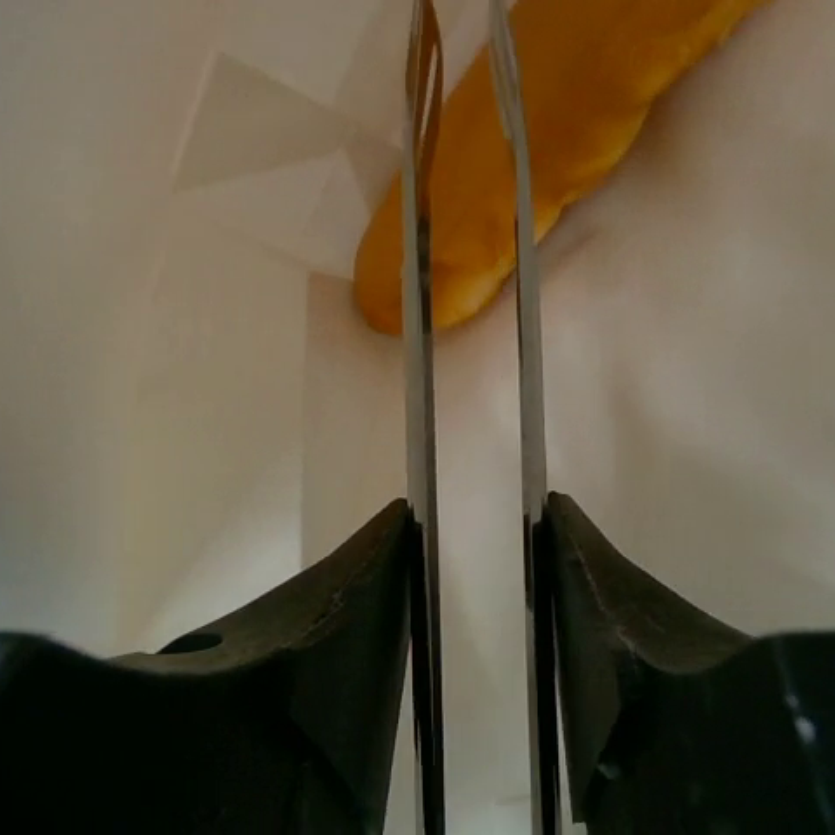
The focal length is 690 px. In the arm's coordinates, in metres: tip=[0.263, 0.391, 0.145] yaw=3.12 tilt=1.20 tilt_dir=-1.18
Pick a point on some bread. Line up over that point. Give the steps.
Bread: at (616, 70)
Going straight down, the gripper lands at: (736, 513)
Offset right in the image ≈ -0.016 m
Offset up in the image ≈ 0.153 m
Image right, in the arm's axes = (cos(yaw), sin(yaw)) = (cos(3.12), sin(3.12)) = (-1.000, 0.022)
Image up, in the arm's axes = (-sin(yaw), cos(yaw)) = (-0.022, -1.000)
Move = offset right × image right + offset up × image up = -0.016 × (-1.000, 0.022) + 0.153 × (-0.022, -1.000) = (0.013, -0.153) m
Target = tip + move = (0.263, 0.391) + (0.013, -0.153) = (0.276, 0.238) m
Length of the move = √(0.013² + (-0.153)²) = 0.154 m
Lined up before the move (within 0.02 m)? 0.154 ≥ 0.02, so no
